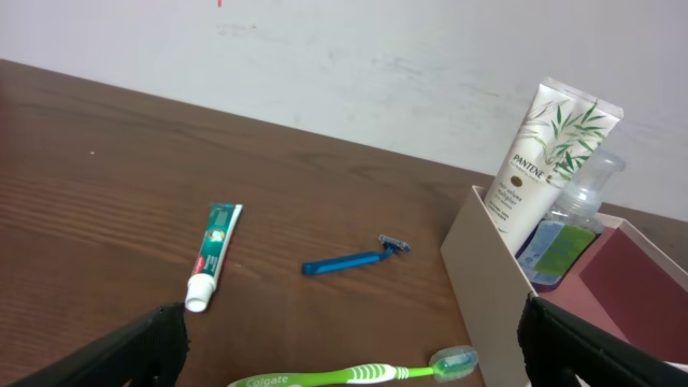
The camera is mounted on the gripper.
Query: If I poke the tube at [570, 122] on its right side, will it slide toward the centre of the photo?
Result: yes
Query: If you read the photo like a line of English text, does the tube come after or before the middle?
Result: after
